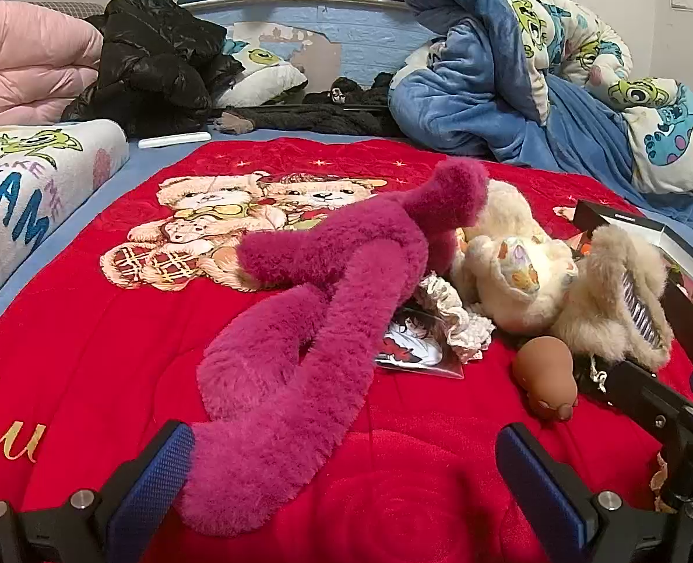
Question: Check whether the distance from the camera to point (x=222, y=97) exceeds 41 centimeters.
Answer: Yes

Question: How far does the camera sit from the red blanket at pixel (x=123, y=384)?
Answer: Roughly 14 centimeters

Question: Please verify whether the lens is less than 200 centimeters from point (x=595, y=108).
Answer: Yes

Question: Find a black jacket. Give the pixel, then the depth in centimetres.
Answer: (x=151, y=64), 58 centimeters

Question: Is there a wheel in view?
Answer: No

